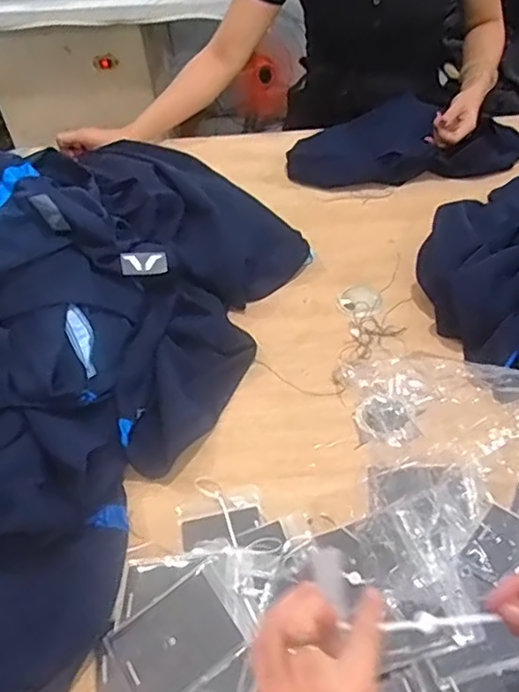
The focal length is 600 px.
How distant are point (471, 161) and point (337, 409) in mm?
564

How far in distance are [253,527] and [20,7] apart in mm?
1793

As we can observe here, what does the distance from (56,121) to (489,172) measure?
1513mm

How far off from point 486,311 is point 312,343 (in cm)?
21.8

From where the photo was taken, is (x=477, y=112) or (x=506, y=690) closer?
(x=506, y=690)

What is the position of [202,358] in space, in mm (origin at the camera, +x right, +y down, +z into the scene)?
(-69, 16, 738)

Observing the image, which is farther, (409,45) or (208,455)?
(409,45)

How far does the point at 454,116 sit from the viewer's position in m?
0.998

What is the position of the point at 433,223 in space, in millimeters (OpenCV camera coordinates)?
(238, -166, 804)

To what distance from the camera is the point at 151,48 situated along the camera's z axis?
2.144 meters

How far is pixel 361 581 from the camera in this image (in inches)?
21.78

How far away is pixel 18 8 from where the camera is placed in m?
1.772

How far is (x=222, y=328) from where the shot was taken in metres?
0.769

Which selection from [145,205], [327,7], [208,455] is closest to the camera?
[208,455]

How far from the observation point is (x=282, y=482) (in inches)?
25.44

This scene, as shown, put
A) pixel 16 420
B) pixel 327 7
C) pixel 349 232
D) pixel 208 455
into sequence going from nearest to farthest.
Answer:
1. pixel 16 420
2. pixel 208 455
3. pixel 349 232
4. pixel 327 7

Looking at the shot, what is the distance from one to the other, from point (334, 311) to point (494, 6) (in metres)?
0.700

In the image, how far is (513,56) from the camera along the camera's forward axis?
1251 millimetres

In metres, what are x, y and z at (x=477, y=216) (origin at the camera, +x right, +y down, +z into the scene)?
(0.293, -0.173, 0.788)

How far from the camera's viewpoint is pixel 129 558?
60.4cm

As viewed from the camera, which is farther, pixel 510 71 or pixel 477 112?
pixel 510 71

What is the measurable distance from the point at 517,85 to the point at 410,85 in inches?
9.74

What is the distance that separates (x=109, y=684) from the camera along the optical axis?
52.4 centimetres
